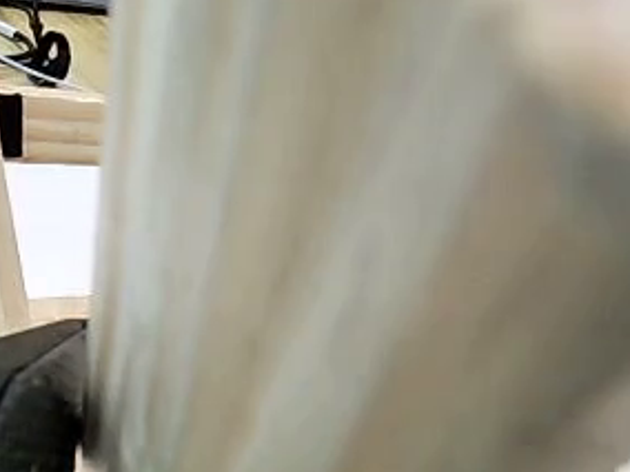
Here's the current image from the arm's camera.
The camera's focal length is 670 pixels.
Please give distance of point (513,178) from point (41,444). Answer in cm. 5.4 cm
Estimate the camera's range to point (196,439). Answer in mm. 62 mm
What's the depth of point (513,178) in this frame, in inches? 1.7 in
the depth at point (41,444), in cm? 6.8 cm
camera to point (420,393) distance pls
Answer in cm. 4.9 cm
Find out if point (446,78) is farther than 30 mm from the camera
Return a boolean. true
